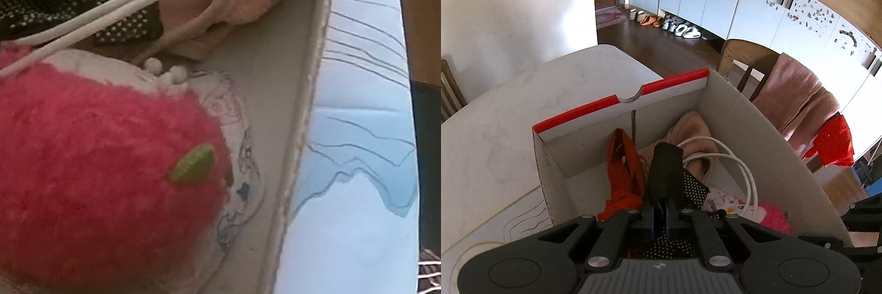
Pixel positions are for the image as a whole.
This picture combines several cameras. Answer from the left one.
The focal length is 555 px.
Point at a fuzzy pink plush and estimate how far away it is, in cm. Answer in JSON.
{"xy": [88, 185], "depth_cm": 14.4}
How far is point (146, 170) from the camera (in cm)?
15.2
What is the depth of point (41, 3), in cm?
20.6
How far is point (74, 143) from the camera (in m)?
0.14
